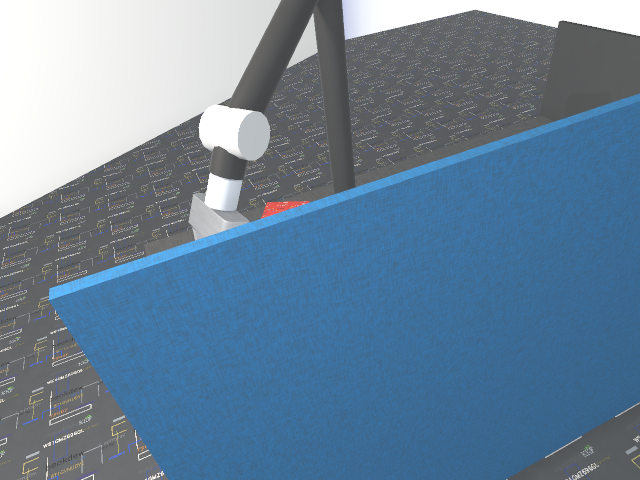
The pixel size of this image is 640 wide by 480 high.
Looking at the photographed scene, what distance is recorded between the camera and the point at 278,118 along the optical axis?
3917mm

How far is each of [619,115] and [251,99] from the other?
56.4 centimetres

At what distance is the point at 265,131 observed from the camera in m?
0.719

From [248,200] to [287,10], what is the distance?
7.183 ft

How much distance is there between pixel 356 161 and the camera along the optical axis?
10.378ft

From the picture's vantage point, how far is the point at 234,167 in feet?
2.345

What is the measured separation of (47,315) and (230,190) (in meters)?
1.992

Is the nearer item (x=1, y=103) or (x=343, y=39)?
(x=343, y=39)

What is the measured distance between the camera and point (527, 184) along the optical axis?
0.685 meters

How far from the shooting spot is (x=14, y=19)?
9.202 feet

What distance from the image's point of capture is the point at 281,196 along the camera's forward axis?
290.0 cm

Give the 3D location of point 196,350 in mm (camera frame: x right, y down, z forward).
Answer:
(-161, 144, 588)

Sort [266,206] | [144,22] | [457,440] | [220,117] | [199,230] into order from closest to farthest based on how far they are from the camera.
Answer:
[220,117] → [199,230] → [457,440] → [266,206] → [144,22]

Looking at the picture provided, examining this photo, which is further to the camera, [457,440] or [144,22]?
[144,22]

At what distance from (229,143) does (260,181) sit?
7.957 feet

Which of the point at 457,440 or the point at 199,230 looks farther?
the point at 457,440

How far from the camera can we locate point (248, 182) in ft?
10.130

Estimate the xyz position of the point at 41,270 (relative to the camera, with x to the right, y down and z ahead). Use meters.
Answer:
(-1.569, 0.172, 2.543)

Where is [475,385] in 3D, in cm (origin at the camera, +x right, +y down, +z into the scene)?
(33.7, 31.6, 97.9)

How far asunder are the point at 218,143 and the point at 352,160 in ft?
1.463

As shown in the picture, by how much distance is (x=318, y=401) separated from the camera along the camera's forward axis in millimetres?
766

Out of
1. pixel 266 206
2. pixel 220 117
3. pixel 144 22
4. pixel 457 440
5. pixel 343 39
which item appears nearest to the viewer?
pixel 220 117

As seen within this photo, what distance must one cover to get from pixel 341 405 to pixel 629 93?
153.5 cm
